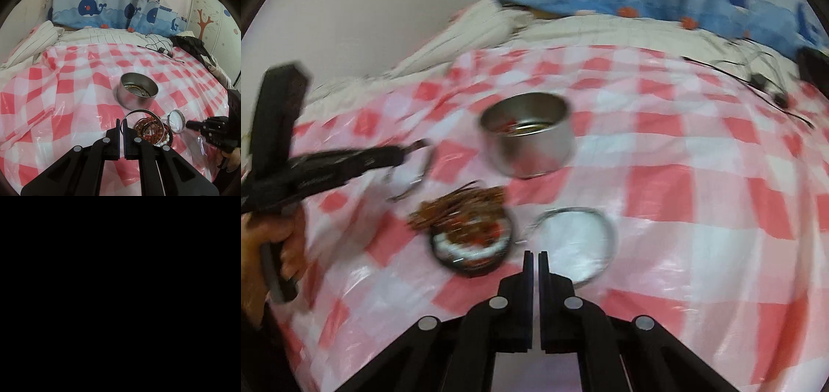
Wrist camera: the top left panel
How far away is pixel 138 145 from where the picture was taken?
73 millimetres

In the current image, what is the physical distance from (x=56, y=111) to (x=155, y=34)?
1.11m

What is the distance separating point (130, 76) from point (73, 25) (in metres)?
0.81

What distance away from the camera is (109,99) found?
21.3cm

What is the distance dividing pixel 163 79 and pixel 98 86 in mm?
233

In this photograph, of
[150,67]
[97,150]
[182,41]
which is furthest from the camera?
[182,41]

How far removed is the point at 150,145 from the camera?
7.1cm

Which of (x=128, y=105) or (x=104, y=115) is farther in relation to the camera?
(x=128, y=105)

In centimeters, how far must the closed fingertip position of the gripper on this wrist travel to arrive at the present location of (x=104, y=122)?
4.8

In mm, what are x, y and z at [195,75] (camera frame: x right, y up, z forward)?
(464, 141, 421)

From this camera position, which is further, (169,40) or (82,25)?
(169,40)

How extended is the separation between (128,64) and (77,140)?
31.8 centimetres

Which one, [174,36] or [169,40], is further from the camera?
[169,40]

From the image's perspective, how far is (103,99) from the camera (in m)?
0.20

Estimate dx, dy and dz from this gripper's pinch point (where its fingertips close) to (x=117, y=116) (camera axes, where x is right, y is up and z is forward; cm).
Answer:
(-0.3, -0.2, 5.6)

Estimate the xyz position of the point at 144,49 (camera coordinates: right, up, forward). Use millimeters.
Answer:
(157, 307, 515)

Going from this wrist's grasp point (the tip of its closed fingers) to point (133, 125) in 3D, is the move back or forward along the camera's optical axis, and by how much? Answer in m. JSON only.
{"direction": "forward", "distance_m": 0.056}

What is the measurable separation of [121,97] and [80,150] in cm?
16.1

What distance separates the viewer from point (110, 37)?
1.926ft

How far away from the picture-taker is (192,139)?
16.6 centimetres

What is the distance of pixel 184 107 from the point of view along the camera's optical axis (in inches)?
9.25

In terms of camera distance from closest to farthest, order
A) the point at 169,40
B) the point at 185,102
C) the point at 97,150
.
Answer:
the point at 97,150, the point at 185,102, the point at 169,40

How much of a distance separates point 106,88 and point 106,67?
0.391ft

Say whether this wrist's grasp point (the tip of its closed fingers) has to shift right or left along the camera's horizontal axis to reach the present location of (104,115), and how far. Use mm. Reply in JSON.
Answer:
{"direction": "left", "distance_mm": 29}

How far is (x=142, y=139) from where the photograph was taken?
0.08 m

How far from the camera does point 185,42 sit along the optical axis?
57.6 centimetres

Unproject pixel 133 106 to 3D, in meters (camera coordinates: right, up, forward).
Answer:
(0.032, -0.019, 0.209)
